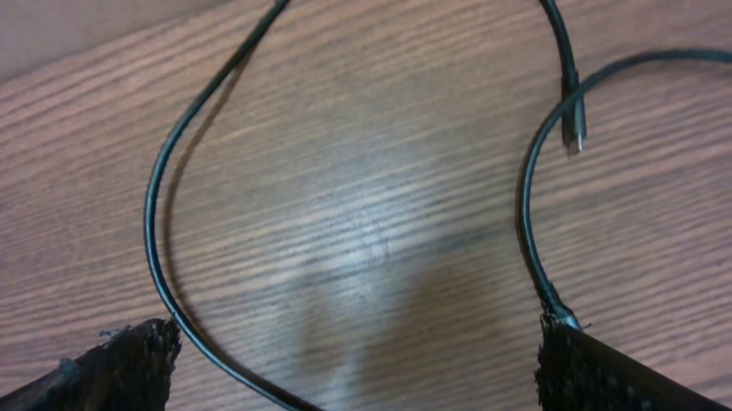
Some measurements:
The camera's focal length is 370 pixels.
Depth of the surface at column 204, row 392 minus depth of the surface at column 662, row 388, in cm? ~11.6cm
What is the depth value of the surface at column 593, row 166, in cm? ~17.6cm
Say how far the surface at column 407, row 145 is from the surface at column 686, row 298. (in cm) ~14.2cm
